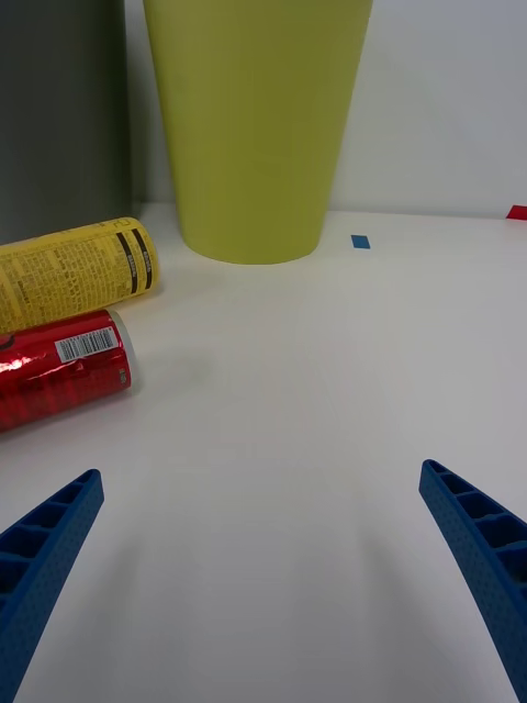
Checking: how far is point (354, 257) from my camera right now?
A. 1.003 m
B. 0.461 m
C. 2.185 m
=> B
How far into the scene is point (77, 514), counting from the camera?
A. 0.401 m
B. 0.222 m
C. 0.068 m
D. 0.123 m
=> D
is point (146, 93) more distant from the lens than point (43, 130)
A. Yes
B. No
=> A
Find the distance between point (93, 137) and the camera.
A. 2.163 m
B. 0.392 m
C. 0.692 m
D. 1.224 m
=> B
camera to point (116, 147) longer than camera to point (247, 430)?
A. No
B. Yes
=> B
